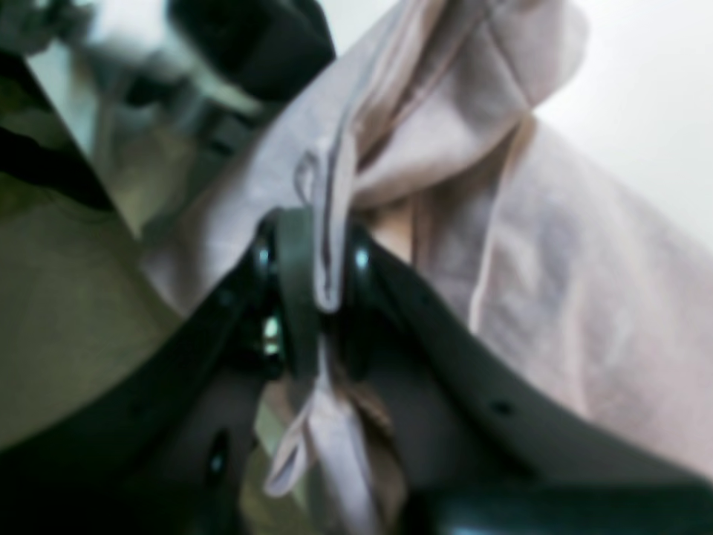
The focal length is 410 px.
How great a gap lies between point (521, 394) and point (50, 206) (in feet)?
3.97

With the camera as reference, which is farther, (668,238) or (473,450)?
(668,238)

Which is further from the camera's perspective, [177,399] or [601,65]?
[601,65]

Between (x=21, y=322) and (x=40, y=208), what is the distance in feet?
0.99

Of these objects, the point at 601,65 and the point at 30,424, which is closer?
the point at 601,65

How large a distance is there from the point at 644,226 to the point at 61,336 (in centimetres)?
118.7

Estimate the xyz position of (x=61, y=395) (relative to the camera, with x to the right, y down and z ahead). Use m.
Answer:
(-0.754, 0.328, 0.979)

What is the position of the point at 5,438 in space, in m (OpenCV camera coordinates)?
(-0.928, 0.452, 0.998)

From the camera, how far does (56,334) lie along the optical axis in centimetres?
97.3

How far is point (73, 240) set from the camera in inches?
37.76

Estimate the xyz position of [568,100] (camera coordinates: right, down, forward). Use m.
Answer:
(0.108, -0.086, 0.217)

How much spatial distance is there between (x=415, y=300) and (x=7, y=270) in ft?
4.20

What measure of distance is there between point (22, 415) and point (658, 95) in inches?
53.92

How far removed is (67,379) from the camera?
976 mm

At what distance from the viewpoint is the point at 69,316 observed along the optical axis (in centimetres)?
96.8

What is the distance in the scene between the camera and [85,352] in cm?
96.9

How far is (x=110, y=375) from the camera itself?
965 millimetres

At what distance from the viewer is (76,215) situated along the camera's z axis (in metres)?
0.96

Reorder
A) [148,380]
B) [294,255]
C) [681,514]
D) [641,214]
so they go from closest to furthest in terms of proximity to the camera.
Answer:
[681,514] → [148,380] → [294,255] → [641,214]

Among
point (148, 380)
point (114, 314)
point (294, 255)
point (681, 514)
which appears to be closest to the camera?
point (681, 514)

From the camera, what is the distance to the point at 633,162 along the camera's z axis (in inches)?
8.57

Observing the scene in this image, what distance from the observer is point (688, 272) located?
21.5cm

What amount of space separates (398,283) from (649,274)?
18.5cm
